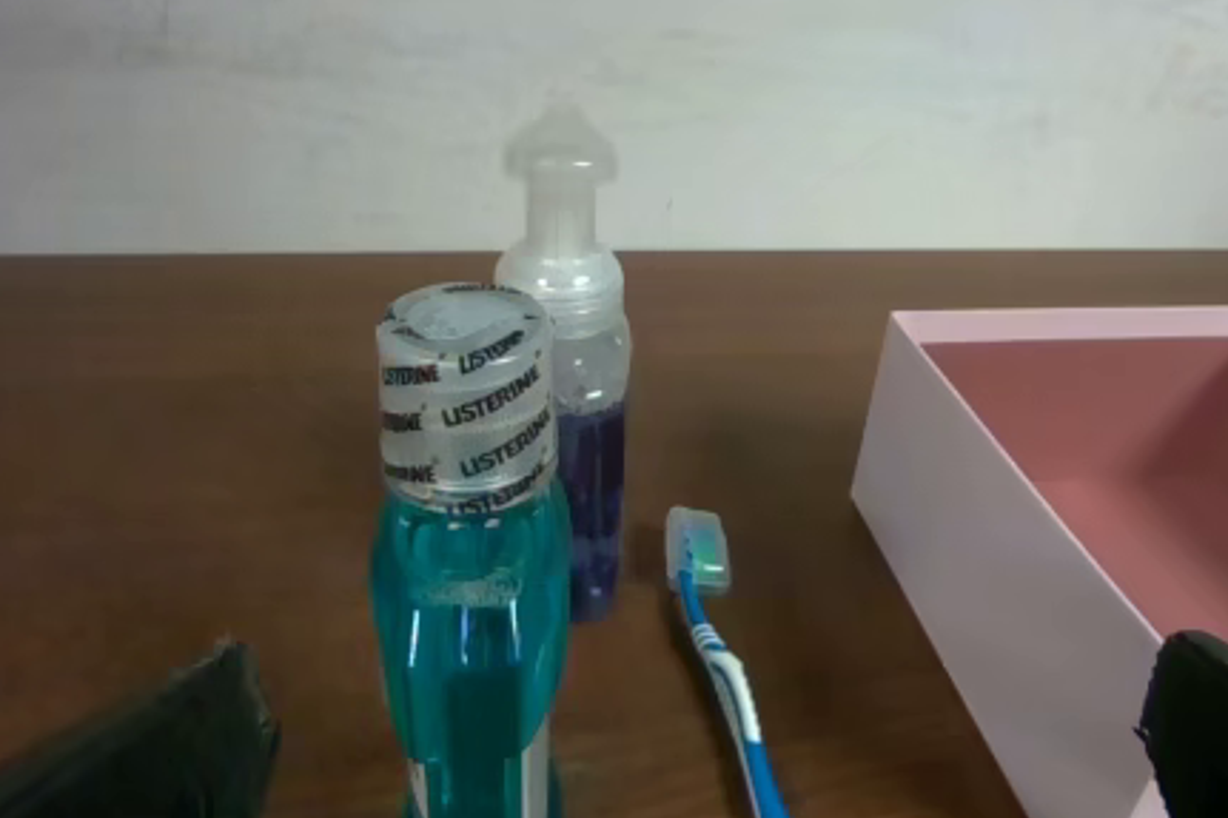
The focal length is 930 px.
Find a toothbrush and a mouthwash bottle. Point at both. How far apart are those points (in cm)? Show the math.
Toothbrush: at (693, 528), depth ≈ 36.7 cm
Mouthwash bottle: at (471, 548), depth ≈ 16.6 cm
Difference across the image ≈ 4.7 cm
Depth difference = 36.7 - 16.6 = 20.1 cm
Total distance = √(difference across the image² + depth difference²) = √(4.7² + 20.1²) = 20.6 cm
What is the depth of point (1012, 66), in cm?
63.4
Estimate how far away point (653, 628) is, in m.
0.339
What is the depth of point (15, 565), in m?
0.336
